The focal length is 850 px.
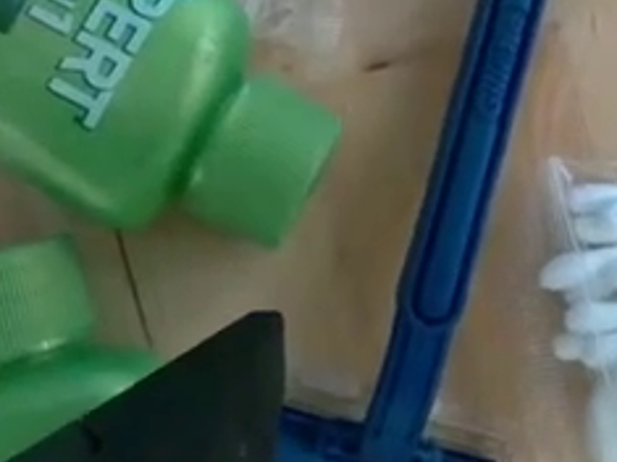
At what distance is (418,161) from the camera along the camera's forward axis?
141 millimetres

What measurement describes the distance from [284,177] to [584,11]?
0.199 feet

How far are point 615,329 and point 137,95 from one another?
0.259 ft

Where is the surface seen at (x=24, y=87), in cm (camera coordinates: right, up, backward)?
(-3.6, 1.9, -11.6)

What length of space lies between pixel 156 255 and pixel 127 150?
0.028m

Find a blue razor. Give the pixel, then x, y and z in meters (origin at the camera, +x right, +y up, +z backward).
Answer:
(442, 269), at (0.021, -0.006, -0.129)

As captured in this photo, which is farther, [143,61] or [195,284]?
[195,284]

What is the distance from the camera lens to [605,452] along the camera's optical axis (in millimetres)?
132

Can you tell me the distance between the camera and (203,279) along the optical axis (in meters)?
0.141

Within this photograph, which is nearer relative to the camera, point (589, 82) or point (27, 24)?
point (27, 24)

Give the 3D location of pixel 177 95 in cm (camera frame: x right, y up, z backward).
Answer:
(-1.7, 1.8, -11.8)

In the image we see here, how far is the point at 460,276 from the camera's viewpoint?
0.130 metres

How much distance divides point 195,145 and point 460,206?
41 mm

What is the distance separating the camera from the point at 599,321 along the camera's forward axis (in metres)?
0.130

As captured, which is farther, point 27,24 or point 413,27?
point 413,27

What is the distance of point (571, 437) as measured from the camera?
0.460 feet

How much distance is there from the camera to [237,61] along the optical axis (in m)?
0.125

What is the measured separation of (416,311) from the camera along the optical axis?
130 mm
